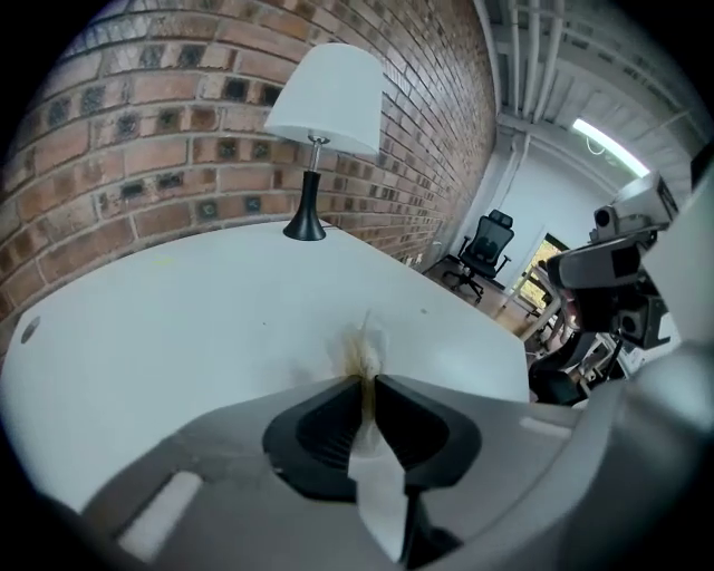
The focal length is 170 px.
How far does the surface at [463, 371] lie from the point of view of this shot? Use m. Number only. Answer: 0.171
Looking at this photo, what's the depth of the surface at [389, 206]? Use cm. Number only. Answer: 74.2
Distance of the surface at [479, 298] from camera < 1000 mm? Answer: nope
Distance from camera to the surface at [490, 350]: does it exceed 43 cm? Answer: nope
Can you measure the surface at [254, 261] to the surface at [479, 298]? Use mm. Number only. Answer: 2590
